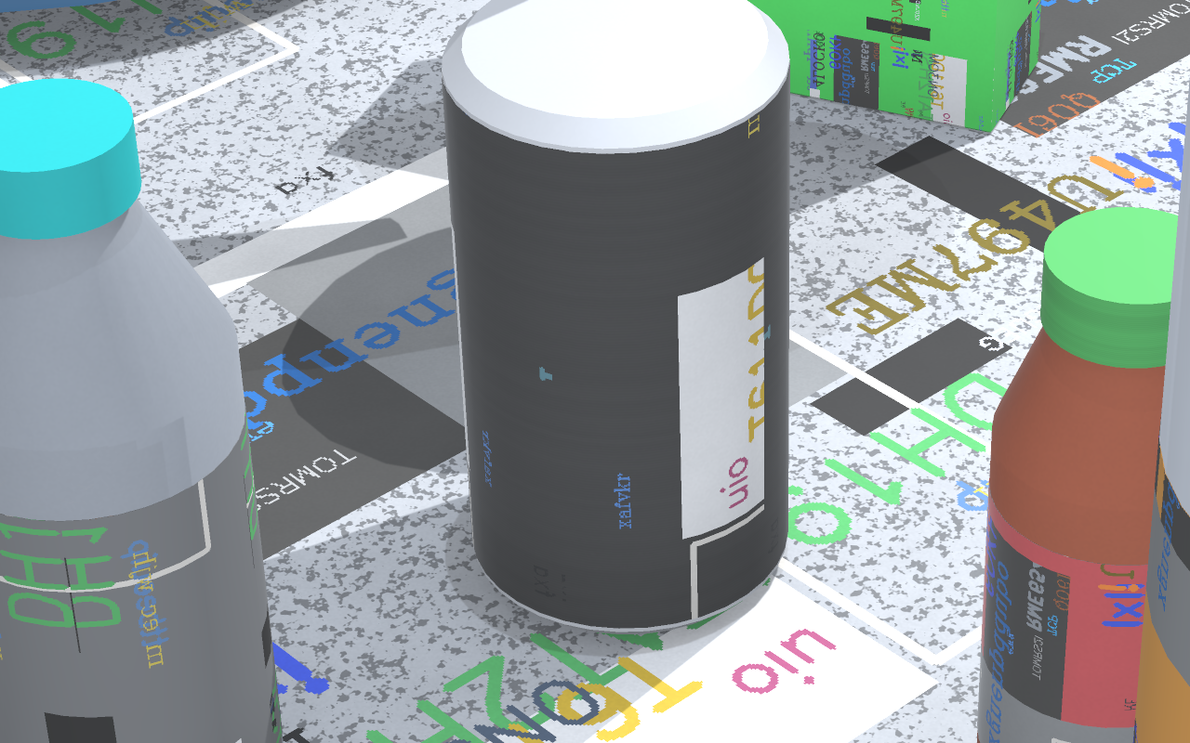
- depth reading for the can @ <622, 303>: 62.2 cm
- the spot at pixel <702, 396> rearward offset from the spot at pixel <67, 240>: 9.1 cm
- camera-to-spot at pixel <1128, 536> distance: 56.8 cm
- distance from camera to the spot at pixel <1114, 238>: 56.5 cm
- distance from the can @ <622, 303> to the spot at pixel <67, 240>: 11.9 cm
- the spot at pixel <795, 221> vs the spot at pixel <0, 510> farther: The spot at pixel <795, 221>
- depth to the spot at pixel <1153, 437>: 56.2 cm
- the spot at pixel <1153, 437> ↔ the spot at pixel <1128, 536> distance: 1.8 cm
